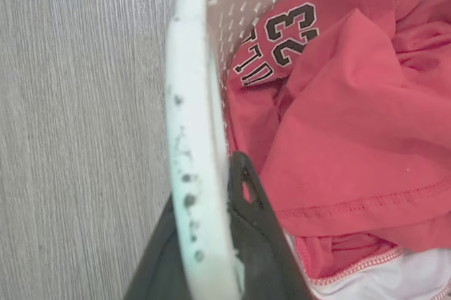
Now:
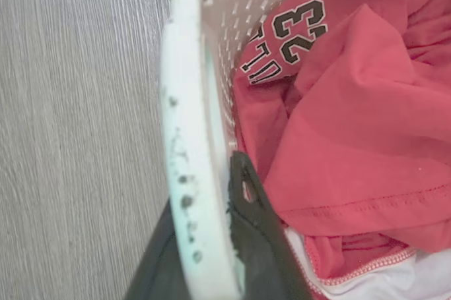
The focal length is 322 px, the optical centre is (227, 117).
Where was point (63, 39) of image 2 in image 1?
[33, 8]
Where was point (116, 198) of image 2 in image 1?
[94, 198]
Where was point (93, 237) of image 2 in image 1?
[67, 240]
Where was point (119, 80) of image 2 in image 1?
[100, 61]
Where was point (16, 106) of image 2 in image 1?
out of view
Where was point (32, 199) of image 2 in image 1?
out of view
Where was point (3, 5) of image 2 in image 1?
out of view
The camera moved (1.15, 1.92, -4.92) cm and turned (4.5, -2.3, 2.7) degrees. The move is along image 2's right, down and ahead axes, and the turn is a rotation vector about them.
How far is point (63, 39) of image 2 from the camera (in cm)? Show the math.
Same point in image 1: (33, 8)
Lens distortion: small
Without the rotation = (33, 8) rotated by (-4.5, 2.3, -2.7) degrees = (50, 46)
Disparity in x = 50 - 63 = -13 px
Pixels from centre = 50 - 227 = -177 px
Depth = (focal length · move right - pixels from centre · move ahead) / disparity = (322 · 1.15 - (-177) · (-4.92)) / (-13) = (370.3 - 870.84) / (-13) = -500.54 / (-13) = 38.5 cm
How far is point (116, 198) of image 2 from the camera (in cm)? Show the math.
Same point in image 1: (94, 198)
Lens distortion: small
Without the rotation = (94, 198) rotated by (-4.5, 2.3, -2.7) degrees = (110, 230)
Disparity in y = 230 - 198 = 32 px
Pixels from centre = 230 - 117 = 113 px
Depth = (focal length · move down - pixels from centre · move ahead) / disparity = (322 · 1.92 - 113 · (-4.92)) / 32 = (618.24 - (-555.96)) / 32 = 1174.2 / 32 = 36.7 cm
